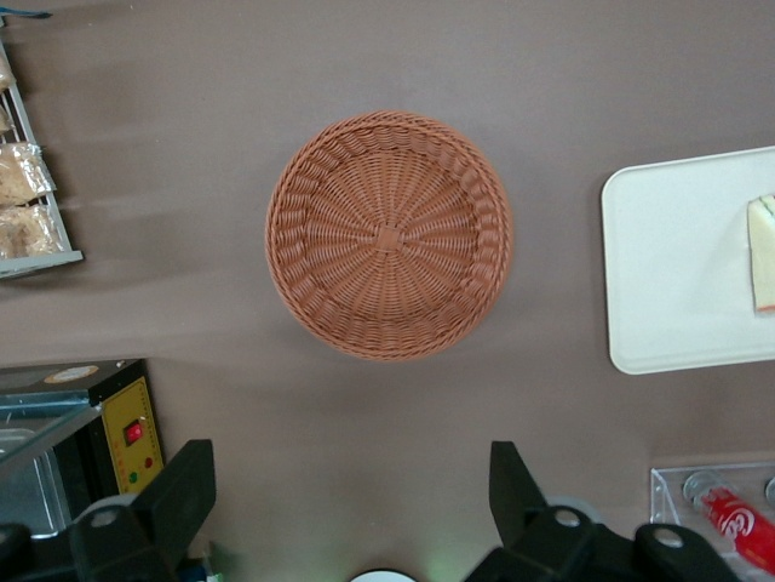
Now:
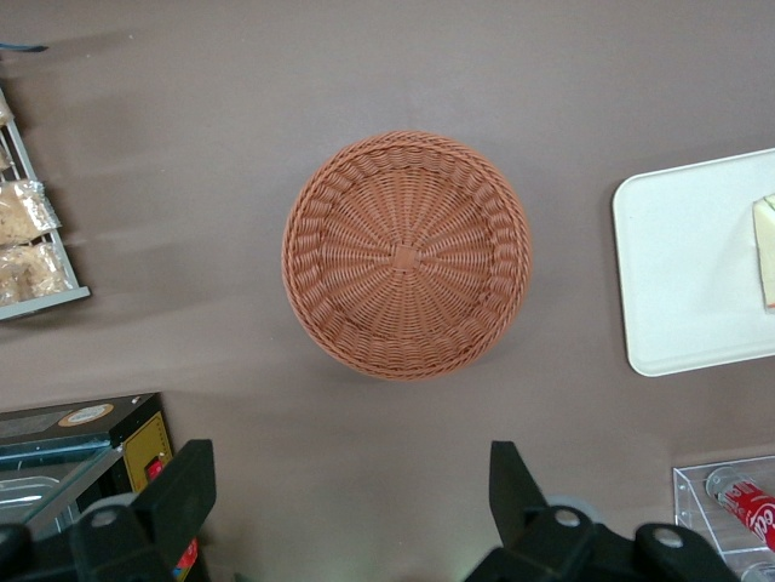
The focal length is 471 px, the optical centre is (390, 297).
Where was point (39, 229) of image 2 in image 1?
[34, 191]
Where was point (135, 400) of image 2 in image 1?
[119, 364]
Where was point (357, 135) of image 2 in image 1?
[348, 114]
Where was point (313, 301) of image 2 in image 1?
[295, 277]
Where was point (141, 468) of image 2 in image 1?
[119, 429]
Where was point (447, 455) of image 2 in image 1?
[422, 439]
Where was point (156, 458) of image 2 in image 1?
[137, 421]
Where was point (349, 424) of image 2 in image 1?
[327, 402]
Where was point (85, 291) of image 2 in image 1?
[78, 255]
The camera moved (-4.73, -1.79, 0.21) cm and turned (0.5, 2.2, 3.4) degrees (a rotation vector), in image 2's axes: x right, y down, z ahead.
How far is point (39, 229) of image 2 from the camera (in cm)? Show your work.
In image 1: (34, 191)
Lens distortion: small
With the camera's turn undone = (34, 191) rotated by (-0.5, -2.2, -3.4) degrees = (0, 215)
Parallax in x = 0 - 39 = -39 px
Pixels from centre = 0 - 390 = -390 px
Depth = (focal length * move right - pixels from centre * move ahead) / parallax = (471 * (-4.73) - (-390) * 0.21) / (-39) = (-2227.83 - (-81.9)) / (-39) = -2145.93 / (-39) = 55.0 cm
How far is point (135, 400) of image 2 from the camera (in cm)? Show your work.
In image 1: (119, 364)
Lens distortion: small
With the camera's turn undone = (119, 364) rotated by (-0.5, -2.2, -3.4) degrees = (99, 387)
Parallax in x = 99 - 135 = -36 px
Pixels from centre = 99 - 390 = -291 px
Depth = (focal length * move right - pixels from centre * move ahead) / parallax = (471 * (-4.73) - (-291) * 0.21) / (-36) = (-2227.83 - (-61.11)) / (-36) = -2166.72 / (-36) = 60.2 cm
